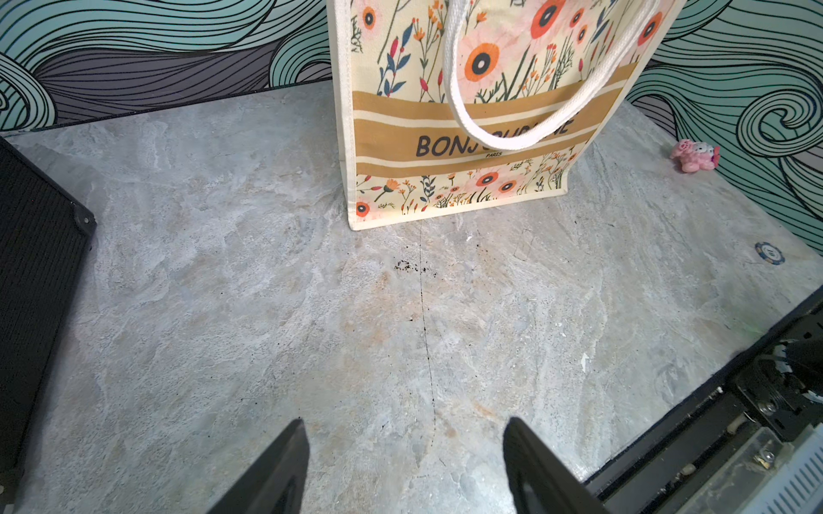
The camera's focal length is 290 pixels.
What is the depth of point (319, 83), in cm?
57.2
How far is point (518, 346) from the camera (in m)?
0.35
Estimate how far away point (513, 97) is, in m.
0.28
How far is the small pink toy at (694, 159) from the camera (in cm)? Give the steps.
Actual size ~ 5.3 cm
Edges: (692, 172), (698, 142)
Size in pixels = sqrt((698 - 692)**2 + (172 - 142)**2) = 31 px
Distance from the camera = focal length * actual size / size in pixels = 290 * 5.3 / 31 = 49.6 cm
